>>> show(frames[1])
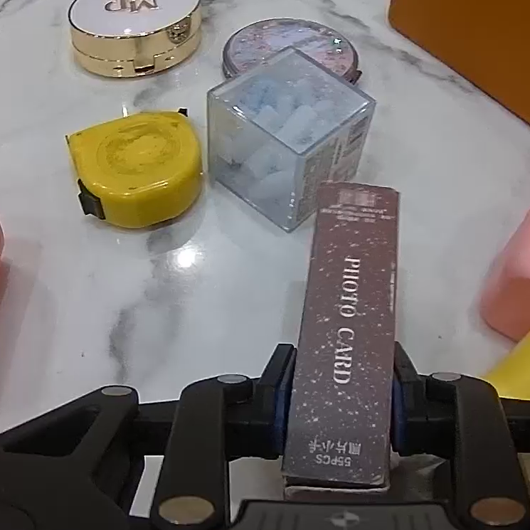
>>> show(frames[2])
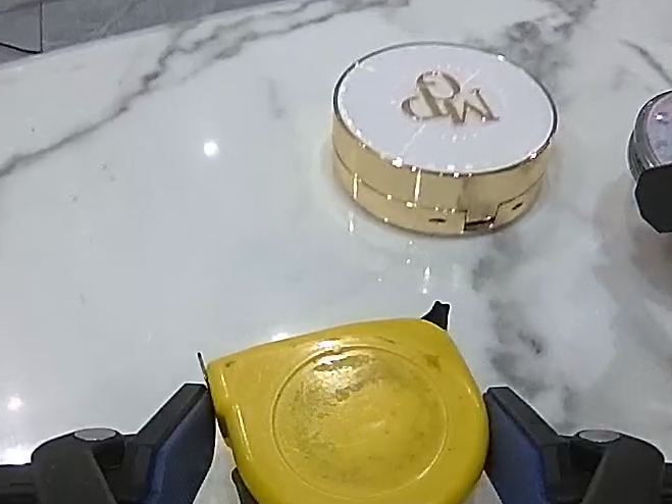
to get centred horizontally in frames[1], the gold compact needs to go right.
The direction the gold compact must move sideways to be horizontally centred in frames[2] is left.
